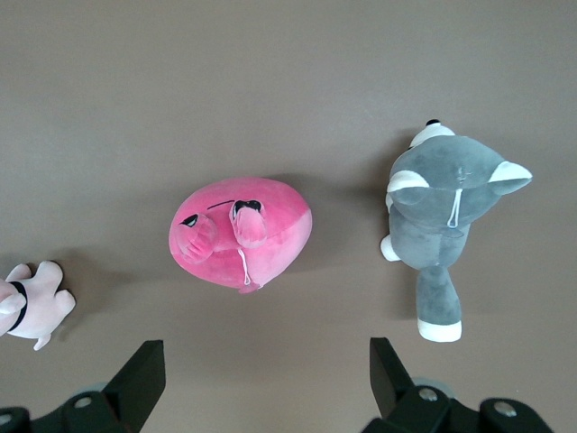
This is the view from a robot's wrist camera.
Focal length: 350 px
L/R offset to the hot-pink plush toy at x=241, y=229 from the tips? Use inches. left by 1.5
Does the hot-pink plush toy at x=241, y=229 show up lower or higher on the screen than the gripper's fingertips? higher
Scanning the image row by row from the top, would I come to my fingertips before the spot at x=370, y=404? yes
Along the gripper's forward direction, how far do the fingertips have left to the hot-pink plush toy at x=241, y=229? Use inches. 7.6
